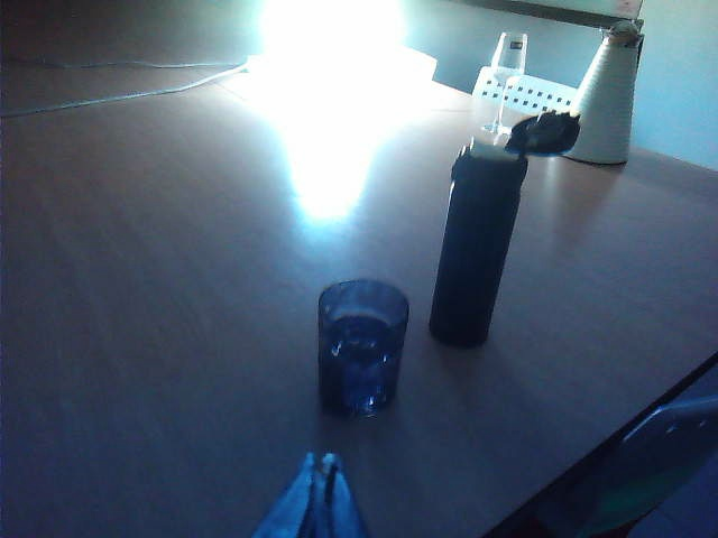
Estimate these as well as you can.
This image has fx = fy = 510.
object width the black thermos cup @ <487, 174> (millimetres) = 62
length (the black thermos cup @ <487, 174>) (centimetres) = 21.2
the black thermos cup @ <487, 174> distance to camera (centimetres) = 45.2
